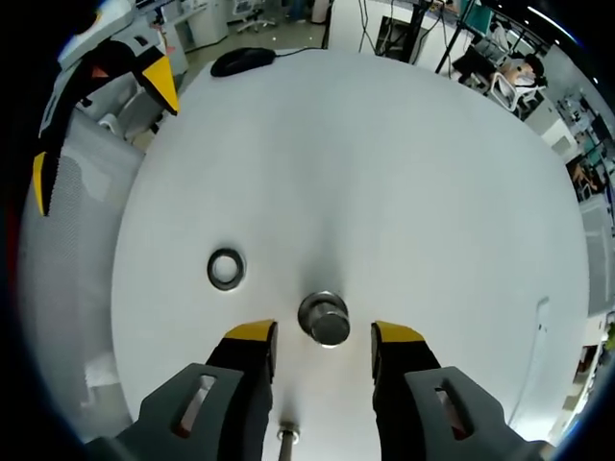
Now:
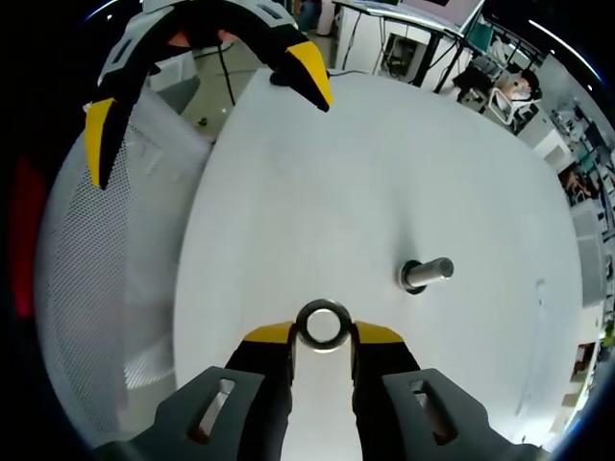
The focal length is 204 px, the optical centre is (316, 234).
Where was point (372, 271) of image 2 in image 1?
[270, 300]
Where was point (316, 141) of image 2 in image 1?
[233, 135]
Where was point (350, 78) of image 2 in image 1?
[301, 56]
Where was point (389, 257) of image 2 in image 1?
[296, 283]
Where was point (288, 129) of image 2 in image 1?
[209, 125]
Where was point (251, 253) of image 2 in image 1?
[155, 269]
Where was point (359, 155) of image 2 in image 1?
[280, 144]
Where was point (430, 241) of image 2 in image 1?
[367, 260]
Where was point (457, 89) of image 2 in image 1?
[458, 74]
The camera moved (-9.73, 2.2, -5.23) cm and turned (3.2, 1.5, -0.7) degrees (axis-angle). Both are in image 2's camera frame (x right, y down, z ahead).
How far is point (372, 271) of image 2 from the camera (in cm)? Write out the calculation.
In image 1: (270, 300)
Lens distortion: small
Corrected for the turn = (270, 300) rotated by (-3.2, -1.5, 0.7) degrees = (262, 313)
Shift in x = 262 - 372 = -110 px
Pixels from centre = 262 - 316 = -54 px
Depth = (focal length * move right - pixels from centre * move ahead) / shift = (204 * (-9.73) - (-54) * (-5.23)) / (-110) = (-1984.92 - 282.42) / (-110) = -2267.34 / (-110) = 20.6 cm
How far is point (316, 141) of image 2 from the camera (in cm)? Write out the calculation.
In image 1: (233, 135)
Lens distortion: too large to triangulate
Depth ~ 25.1 cm
